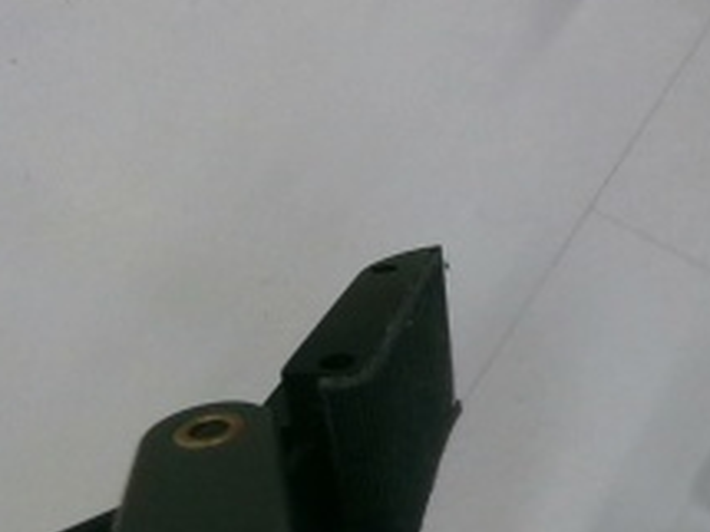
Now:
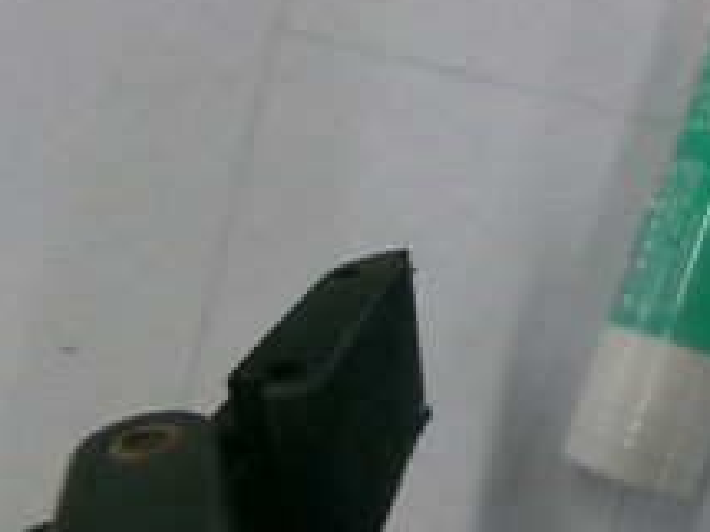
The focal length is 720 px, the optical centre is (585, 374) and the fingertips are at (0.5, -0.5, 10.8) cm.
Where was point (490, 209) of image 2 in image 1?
[695, 350]
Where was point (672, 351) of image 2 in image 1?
out of view
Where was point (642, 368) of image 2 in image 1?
out of view
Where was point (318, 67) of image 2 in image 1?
[606, 237]
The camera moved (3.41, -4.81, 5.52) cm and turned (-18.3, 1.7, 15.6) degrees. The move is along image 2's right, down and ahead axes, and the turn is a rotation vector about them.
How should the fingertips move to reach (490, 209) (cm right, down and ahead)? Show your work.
Same point in image 1: (695, 350)
Lens distortion: small
With the camera's turn undone = (695, 350) rotated by (18.3, -1.7, -15.6) degrees = (636, 84)
Shift in x = 636 - 490 = 146 px
Pixels from centre = 636 - 585 = 51 px
Depth = (focal length * move right - pixels from centre * move ahead) / shift = (720 * 3.41 - 51 * 5.52) / 146 = (2455.2 - 281.52) / 146 = 2173.68 / 146 = 14.9 cm
Right of the camera = (x - centre x) * depth / focal length = (490 - 585) * 14.9 / 720 = -2.0 cm
Down from the camera = (y - centre y) * depth / focal length = (209 - 374) * 14.9 / 720 = -3.4 cm
Offset = (right, down, depth) - fingertips = (-2.0, -3.4, 14.9) - (0.5, -0.5, 10.8) = (-2.5, -2.9, 4.1) cm
If I closed now, would that point be between the fingertips? no
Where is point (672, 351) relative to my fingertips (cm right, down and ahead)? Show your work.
Same point in image 1: out of view, so can't triangulate
Depth by eye ~ 12.1 cm
Right of the camera = (x - centre x) * depth / focal length = (672 - 585) * 12.1 / 720 = 1.5 cm
Down from the camera = (y - centre y) * depth / focal length = (351 - 374) * 12.1 / 720 = -0.4 cm
Offset = (right, down, depth) - fingertips = (1.5, -0.4, 12.1) - (0.5, -0.5, 10.8) = (1.0, 0.1, 1.3) cm
If I closed now, would that point be between the fingertips? maybe
